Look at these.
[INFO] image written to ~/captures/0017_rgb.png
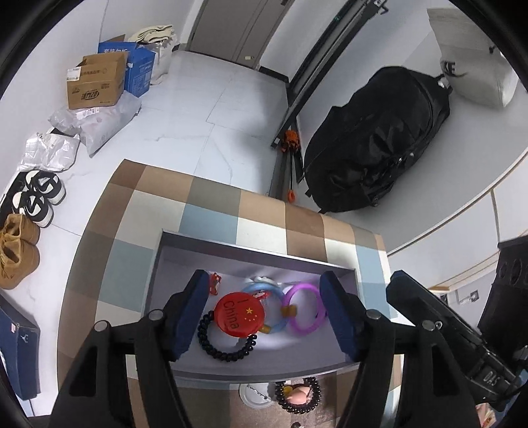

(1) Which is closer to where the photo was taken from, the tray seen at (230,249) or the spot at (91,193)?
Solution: the tray seen at (230,249)
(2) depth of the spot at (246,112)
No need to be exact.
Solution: 1.17 m
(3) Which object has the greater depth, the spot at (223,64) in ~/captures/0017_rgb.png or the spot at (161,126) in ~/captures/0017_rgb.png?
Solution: the spot at (223,64) in ~/captures/0017_rgb.png
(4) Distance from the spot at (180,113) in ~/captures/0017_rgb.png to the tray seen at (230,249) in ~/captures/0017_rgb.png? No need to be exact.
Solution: 1.07 m
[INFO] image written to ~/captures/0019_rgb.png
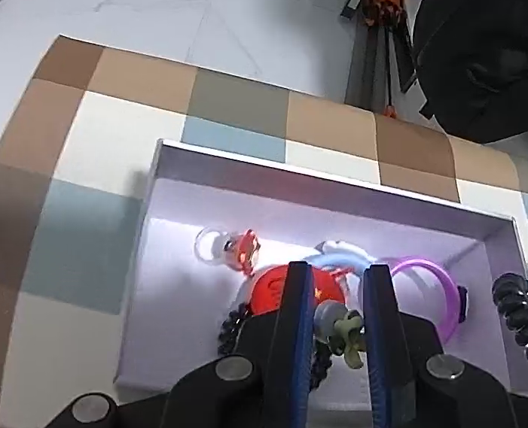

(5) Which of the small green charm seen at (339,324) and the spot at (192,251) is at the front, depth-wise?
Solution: the small green charm seen at (339,324)
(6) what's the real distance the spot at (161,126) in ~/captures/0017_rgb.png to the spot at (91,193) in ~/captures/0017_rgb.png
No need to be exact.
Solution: 0.49 m
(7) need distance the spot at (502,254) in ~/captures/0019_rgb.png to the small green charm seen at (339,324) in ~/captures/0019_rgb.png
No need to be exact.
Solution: 0.14 m
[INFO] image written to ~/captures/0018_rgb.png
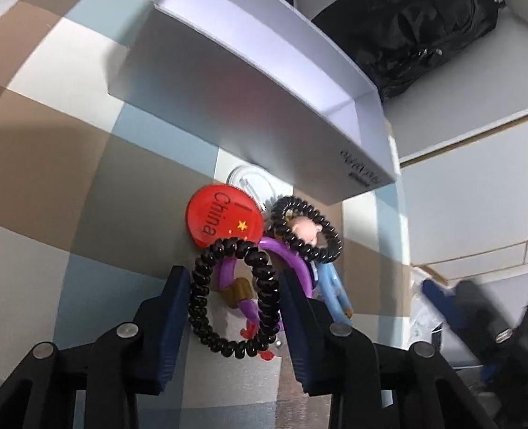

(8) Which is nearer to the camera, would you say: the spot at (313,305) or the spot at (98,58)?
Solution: the spot at (313,305)
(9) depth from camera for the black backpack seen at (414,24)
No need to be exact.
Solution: 0.37 m
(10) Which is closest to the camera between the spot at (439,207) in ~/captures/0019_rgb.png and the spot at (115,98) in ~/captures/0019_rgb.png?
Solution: the spot at (439,207) in ~/captures/0019_rgb.png
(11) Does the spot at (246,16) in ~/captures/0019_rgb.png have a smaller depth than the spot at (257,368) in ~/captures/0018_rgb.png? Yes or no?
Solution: no
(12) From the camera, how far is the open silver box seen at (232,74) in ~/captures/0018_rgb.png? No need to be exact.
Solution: 0.12 m
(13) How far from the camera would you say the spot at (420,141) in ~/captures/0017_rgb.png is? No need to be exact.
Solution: 0.29 m
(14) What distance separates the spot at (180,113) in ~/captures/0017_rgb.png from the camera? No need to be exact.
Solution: 0.92 m
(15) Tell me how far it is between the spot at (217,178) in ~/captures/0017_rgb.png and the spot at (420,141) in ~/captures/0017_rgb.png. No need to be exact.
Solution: 0.72 m
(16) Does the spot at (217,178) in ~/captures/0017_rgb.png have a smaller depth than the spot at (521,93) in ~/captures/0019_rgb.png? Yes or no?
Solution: no
